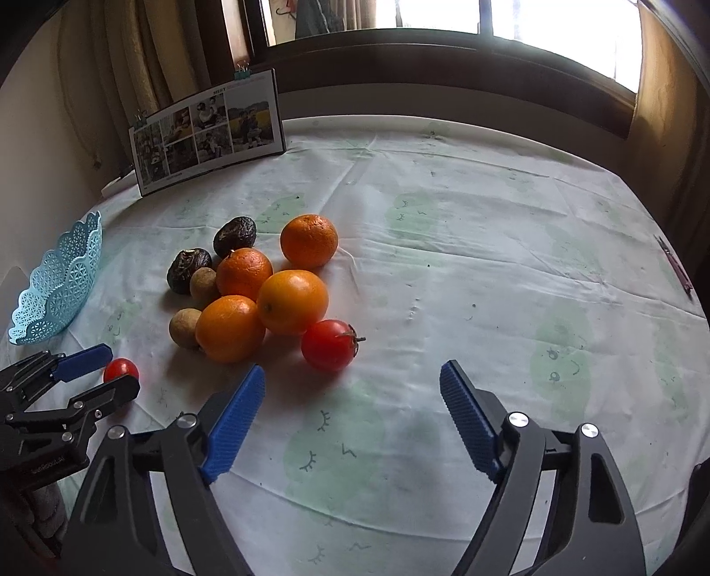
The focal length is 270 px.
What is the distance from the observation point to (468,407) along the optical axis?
0.082 metres

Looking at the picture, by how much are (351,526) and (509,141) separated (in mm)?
475

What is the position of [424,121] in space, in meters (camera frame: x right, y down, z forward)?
(0.111, -0.267, 0.353)

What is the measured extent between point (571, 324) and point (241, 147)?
1.492 ft

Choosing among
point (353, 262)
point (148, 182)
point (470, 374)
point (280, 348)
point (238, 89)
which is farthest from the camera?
point (148, 182)

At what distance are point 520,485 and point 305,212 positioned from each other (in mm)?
246

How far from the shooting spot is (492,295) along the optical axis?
15.9 cm

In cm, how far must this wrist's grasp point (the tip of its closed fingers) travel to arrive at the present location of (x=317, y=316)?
3.2

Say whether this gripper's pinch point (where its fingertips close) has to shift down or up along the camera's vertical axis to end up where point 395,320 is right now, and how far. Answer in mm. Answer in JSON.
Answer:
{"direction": "up", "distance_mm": 21}

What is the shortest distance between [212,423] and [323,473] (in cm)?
6.3

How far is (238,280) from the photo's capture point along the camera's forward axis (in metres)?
0.158

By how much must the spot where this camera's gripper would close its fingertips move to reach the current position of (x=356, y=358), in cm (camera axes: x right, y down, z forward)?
(0.1, -0.2, 1.3)

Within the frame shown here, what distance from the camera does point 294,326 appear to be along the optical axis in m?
0.132

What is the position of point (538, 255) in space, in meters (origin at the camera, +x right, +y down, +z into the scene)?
(0.146, -0.030, 0.178)

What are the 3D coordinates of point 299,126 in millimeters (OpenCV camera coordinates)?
(-93, -288, 404)

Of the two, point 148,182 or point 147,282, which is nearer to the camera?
point 147,282

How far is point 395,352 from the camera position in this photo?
5.60 inches

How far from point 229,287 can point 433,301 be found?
12.7 centimetres

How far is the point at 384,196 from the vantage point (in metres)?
0.245

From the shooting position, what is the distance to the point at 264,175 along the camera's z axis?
312 mm

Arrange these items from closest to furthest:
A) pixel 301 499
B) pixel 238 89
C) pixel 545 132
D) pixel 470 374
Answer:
pixel 301 499, pixel 470 374, pixel 238 89, pixel 545 132

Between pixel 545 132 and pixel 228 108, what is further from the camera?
pixel 545 132

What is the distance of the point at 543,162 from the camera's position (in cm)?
29.4

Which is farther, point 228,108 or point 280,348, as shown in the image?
point 228,108

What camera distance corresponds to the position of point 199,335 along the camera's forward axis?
0.133m

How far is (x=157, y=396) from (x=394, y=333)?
0.518 ft

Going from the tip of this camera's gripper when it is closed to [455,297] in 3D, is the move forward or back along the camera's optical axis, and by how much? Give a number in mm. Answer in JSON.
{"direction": "forward", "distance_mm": 32}
